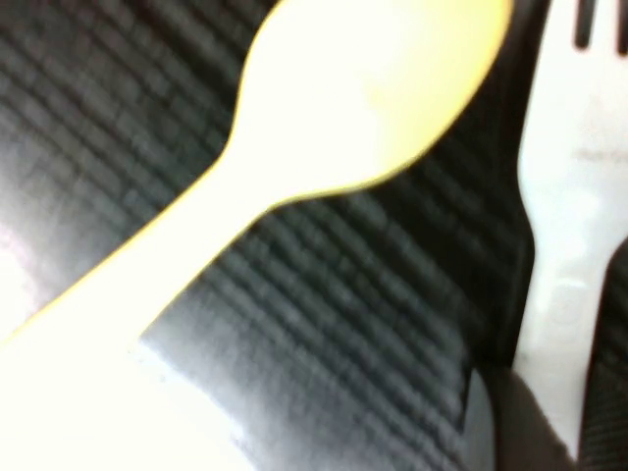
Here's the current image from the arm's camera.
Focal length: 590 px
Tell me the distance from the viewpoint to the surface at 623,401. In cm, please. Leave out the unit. 10.4
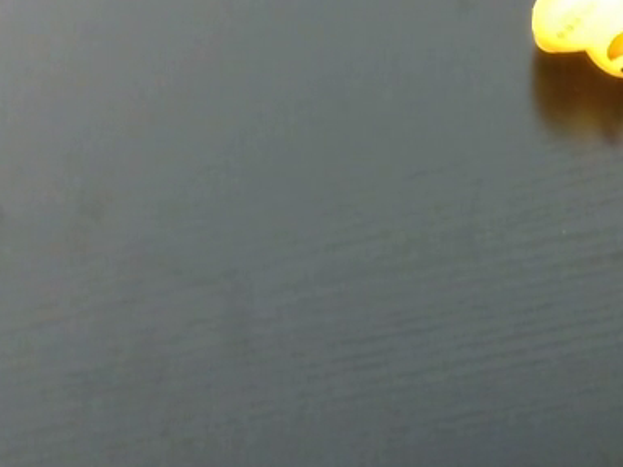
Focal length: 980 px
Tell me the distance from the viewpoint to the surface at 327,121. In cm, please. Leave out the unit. 37.9
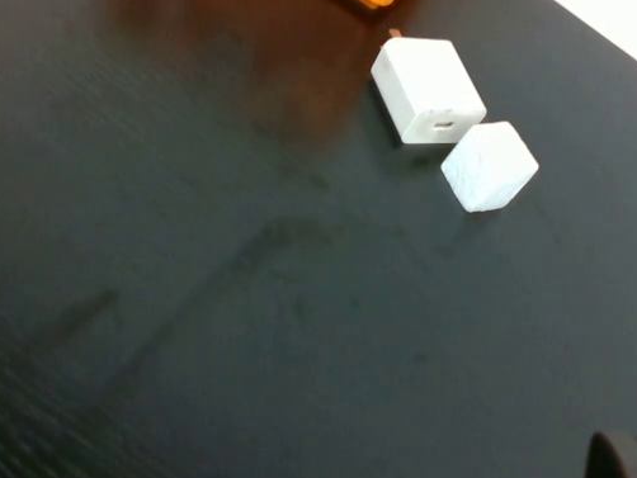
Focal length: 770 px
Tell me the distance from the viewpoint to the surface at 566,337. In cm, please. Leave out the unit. 39.2
